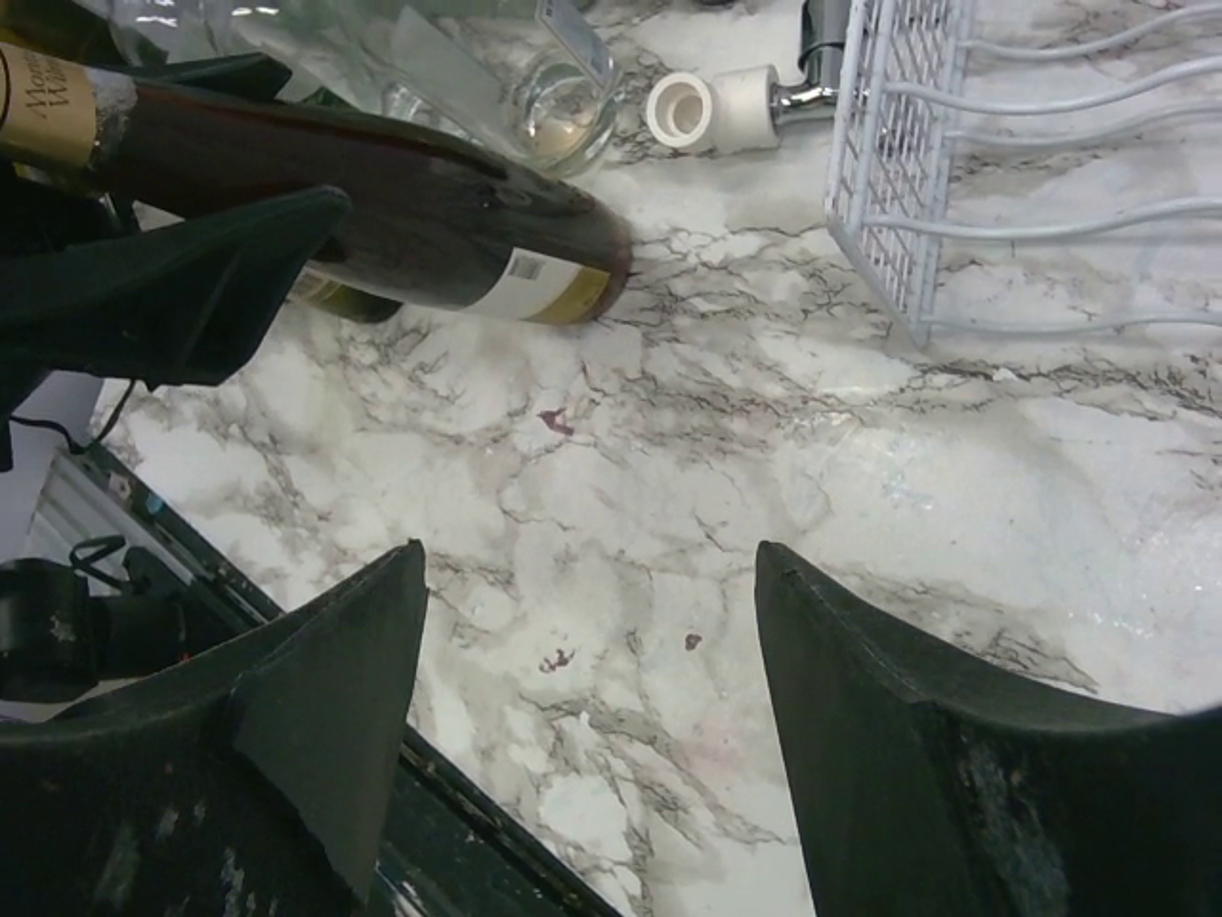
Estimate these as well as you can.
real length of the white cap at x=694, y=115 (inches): 2.3
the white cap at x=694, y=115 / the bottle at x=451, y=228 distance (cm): 14.2
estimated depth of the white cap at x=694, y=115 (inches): 14.3
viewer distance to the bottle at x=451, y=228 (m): 0.302
